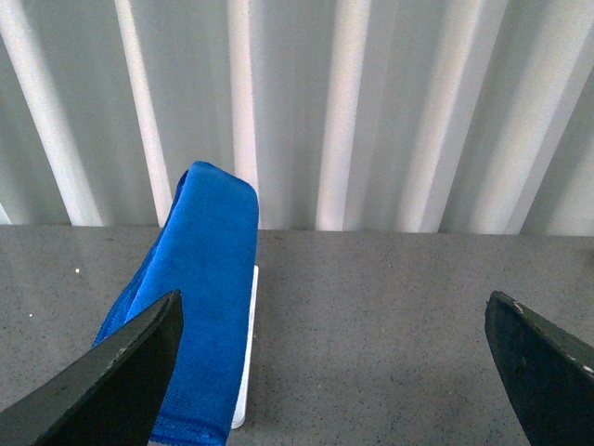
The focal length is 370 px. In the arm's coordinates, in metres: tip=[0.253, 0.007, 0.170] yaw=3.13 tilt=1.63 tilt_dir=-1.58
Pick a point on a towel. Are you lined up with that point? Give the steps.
Towel: at (200, 279)
Going straight down, the gripper lands: below the image
Offset right in the image ≈ -0.086 m
Offset up in the image ≈ 0.177 m
Image right, in the arm's axes = (cos(yaw), sin(yaw)) = (cos(3.13), sin(3.13)) = (-1.000, 0.012)
Image up, in the arm's axes = (-sin(yaw), cos(yaw)) = (-0.012, -1.000)
Move = offset right × image right + offset up × image up = -0.086 × (-1.000, 0.012) + 0.177 × (-0.012, -1.000) = (0.084, -0.178) m
Goal = tip + move = (0.253, 0.007) + (0.084, -0.178) = (0.337, -0.171) m
Length of the move = √(0.084² + (-0.178)²) = 0.197 m
Lined up (within 0.02 m)? 0.197 ≥ 0.02, so no
